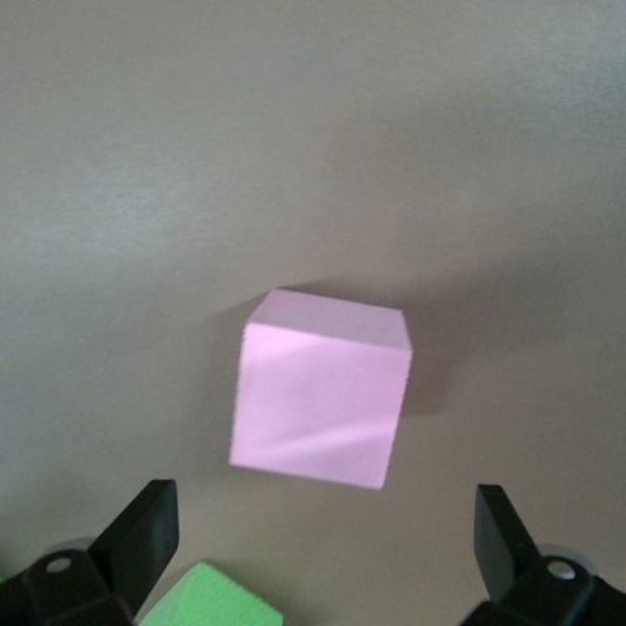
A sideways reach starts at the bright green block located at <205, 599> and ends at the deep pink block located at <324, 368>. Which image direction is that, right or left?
right
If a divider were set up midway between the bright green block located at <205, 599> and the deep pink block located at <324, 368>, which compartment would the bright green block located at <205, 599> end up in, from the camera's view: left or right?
left
